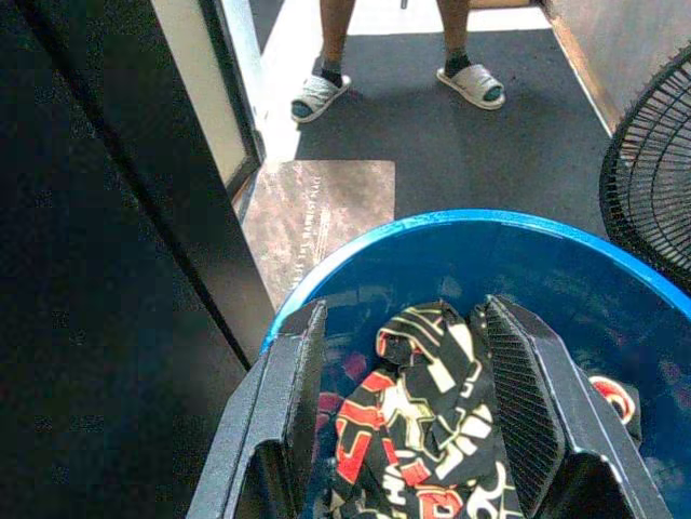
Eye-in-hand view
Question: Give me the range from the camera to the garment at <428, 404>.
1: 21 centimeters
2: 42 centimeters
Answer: 2: 42 centimeters

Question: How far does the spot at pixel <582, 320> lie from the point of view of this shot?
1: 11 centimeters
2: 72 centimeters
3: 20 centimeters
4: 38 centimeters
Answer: 4: 38 centimeters

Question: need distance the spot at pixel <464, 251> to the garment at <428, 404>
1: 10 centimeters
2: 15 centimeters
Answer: 2: 15 centimeters

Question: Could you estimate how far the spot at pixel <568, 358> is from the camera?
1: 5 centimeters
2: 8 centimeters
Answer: 2: 8 centimeters

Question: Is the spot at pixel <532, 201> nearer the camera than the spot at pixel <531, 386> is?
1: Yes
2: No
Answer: 2: No

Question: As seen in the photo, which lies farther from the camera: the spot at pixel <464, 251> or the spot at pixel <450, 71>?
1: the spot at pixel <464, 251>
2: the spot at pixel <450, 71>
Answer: 2: the spot at pixel <450, 71>

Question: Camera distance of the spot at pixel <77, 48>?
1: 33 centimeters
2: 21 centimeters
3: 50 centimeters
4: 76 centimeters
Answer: 2: 21 centimeters

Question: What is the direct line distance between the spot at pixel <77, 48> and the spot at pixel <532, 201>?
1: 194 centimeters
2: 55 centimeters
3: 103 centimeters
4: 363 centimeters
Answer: 3: 103 centimeters

